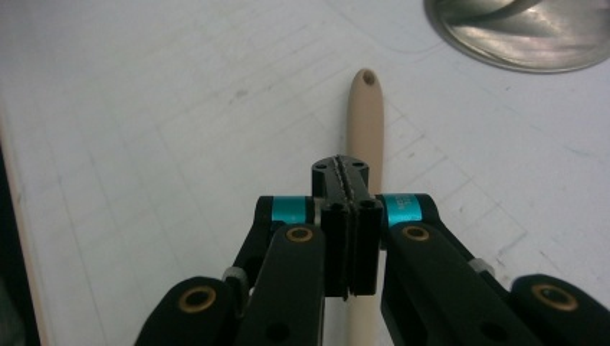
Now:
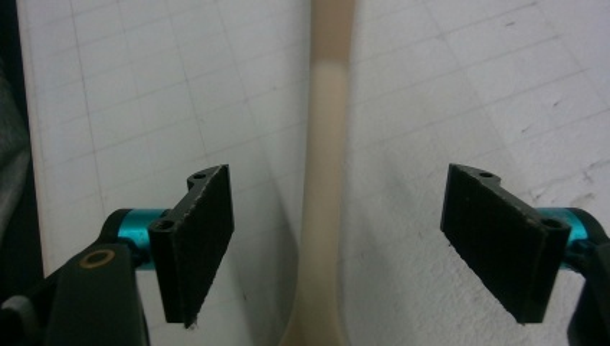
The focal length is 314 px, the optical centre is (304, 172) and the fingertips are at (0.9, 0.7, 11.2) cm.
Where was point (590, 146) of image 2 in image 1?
[494, 236]
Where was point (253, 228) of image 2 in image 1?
out of view
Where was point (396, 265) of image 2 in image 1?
out of view
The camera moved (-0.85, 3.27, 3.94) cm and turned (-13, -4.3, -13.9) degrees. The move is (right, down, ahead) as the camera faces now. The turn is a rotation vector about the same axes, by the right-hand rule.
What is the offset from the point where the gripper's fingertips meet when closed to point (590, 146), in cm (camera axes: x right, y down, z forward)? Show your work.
Match in image 1: (494, 236)
Lens distortion: small
Without the rotation = (494, 236) rotated by (13, 4.3, 13.9) degrees = (507, 213)
Parallax in x = 507 - 590 = -83 px
Pixels from centre = 507 - 304 = 203 px
Depth = (focal length * move right - pixels from centre * move ahead) / parallax = (314 * (-0.85) - 203 * 3.94) / (-83) = (-266.9 - 799.82) / (-83) = -1066.72 / (-83) = 12.9 cm
Right of the camera ≈ 11.9 cm
Down from the camera ≈ -1.1 cm
From the fingertips = (right, down, depth) - fingertips = (11.9, -1.1, 12.9) - (0.9, 0.7, 11.2) = (11.0, -1.8, 1.7) cm
Between the fingers? no
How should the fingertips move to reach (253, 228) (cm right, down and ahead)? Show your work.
Match in image 1: out of view, so can't triangulate
Estimated depth ≈ 12.5 cm
Right of the camera = (x - centre x) * depth / focal length = (253 - 304) * 12.5 / 314 = -2.0 cm
Down from the camera = (y - centre y) * depth / focal length = (228 - 172) * 12.5 / 314 = 2.2 cm
From the fingertips = (right, down, depth) - fingertips = (-2.0, 2.2, 12.5) - (0.9, 0.7, 11.2) = (-2.9, 1.5, 1.3) cm
Between the fingers? no
